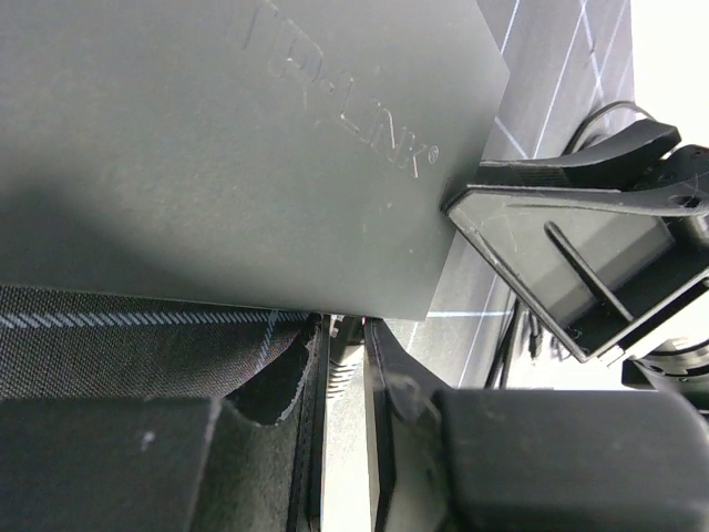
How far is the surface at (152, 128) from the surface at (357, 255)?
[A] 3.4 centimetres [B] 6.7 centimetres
B
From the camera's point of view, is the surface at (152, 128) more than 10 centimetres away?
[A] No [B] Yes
A
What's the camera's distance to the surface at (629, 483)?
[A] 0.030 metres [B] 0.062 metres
A
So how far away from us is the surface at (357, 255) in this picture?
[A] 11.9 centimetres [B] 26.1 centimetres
A
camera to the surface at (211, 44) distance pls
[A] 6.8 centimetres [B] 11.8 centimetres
A
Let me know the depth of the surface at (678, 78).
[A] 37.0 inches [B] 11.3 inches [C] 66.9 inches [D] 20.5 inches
D
